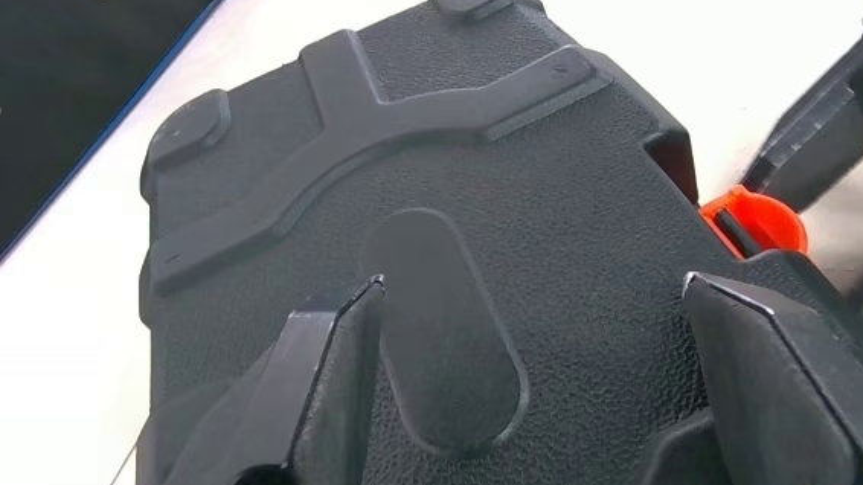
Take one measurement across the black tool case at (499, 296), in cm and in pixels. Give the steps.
True size ≈ 16.0 cm
Edges: (142, 296), (840, 296)
Size in pixels = 840 − 142 = 698 px
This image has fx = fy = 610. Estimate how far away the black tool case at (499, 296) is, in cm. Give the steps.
Distance = focal length × true size / size in pixels = 610 × 16.0 / 698 = 14.0 cm
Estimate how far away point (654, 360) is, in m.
0.102
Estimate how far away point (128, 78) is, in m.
0.336
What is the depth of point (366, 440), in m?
0.094
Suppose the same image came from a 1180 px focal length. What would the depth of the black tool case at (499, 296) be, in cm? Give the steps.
Distance = focal length × true size / size in pixels = 1180 × 16.0 / 698 = 27.0 cm
